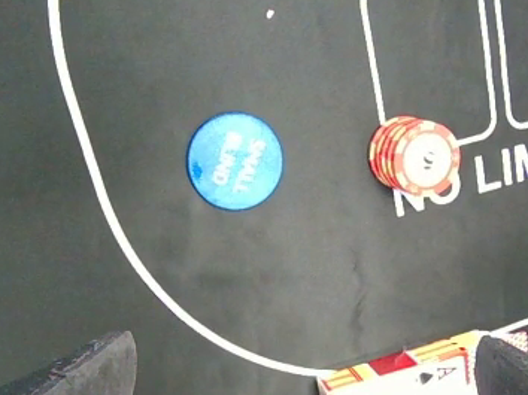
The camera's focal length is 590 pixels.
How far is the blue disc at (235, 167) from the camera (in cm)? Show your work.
True size ≈ 4.8 cm
Opposite edges: (235, 114), (235, 209)
Size in the image = 209 - 114 = 95 px
Distance from the camera = focal length * true size / size in the image = 590 * 4.8 / 95 = 29.8 cm
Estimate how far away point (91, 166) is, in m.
0.283
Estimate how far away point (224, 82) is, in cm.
29.1
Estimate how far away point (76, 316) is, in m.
0.300
